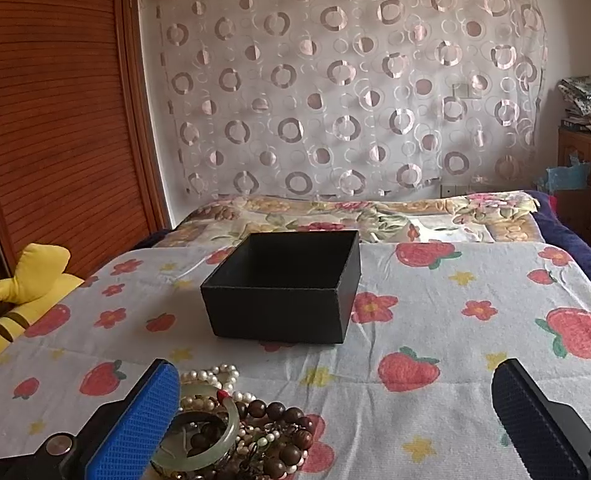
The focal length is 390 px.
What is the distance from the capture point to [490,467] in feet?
0.594

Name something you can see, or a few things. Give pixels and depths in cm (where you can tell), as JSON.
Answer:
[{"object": "bed", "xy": [463, 397], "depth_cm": 23.9}, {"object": "empty black box", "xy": [285, 288]}]

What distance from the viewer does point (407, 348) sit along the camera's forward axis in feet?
0.997

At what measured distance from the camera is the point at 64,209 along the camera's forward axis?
3.277ft

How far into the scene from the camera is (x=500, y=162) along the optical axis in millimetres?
1931

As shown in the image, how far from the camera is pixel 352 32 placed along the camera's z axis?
6.130ft

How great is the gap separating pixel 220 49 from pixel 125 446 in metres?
2.318

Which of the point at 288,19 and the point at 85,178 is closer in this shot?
the point at 85,178

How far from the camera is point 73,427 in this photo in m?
0.256

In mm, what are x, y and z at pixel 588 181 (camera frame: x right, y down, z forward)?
(1427, -309, 1476)

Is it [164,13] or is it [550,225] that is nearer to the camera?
[550,225]

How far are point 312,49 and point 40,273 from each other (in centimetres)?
180.0

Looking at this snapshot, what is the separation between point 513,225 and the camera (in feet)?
3.607

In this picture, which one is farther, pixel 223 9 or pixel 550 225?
pixel 223 9

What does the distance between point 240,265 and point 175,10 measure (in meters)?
2.235

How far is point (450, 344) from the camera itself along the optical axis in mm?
298

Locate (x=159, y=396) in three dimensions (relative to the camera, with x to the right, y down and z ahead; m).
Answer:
(-0.038, 0.042, 0.096)

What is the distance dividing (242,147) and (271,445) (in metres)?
2.166
